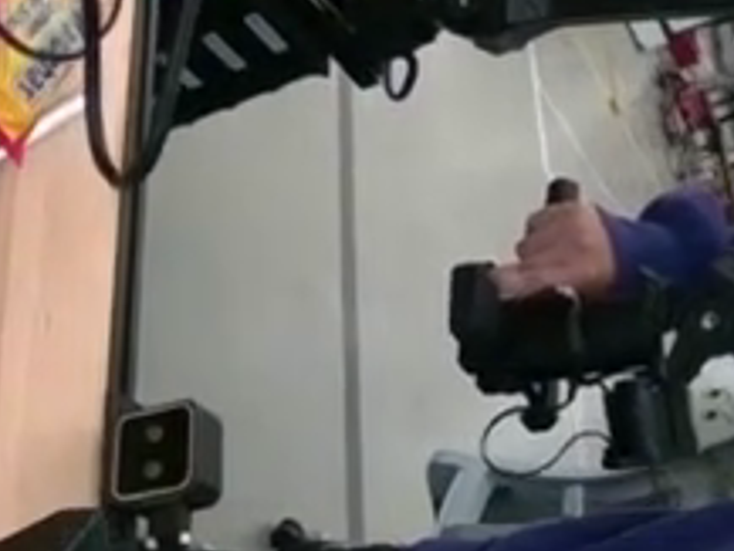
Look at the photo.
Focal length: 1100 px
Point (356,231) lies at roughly 284.4 centimetres from the camera.
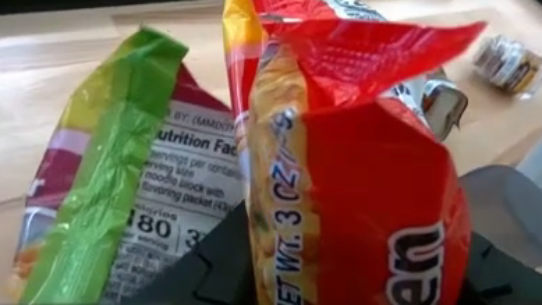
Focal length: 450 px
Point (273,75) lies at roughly 6.9 centimetres from the camera.
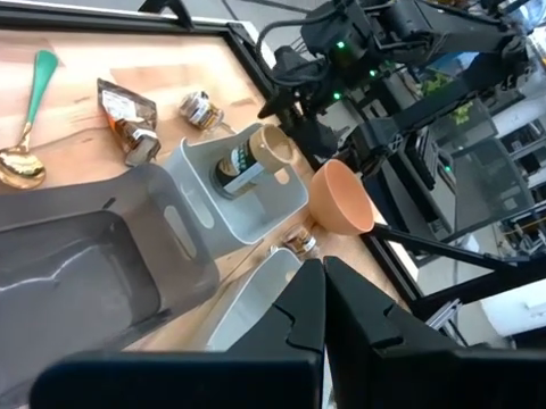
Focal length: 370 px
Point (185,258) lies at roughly 36.8 centimetres from the camera.
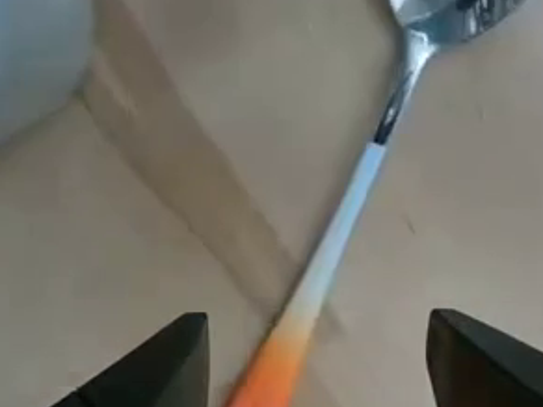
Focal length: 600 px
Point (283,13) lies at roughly 13.8 centimetres from the camera.
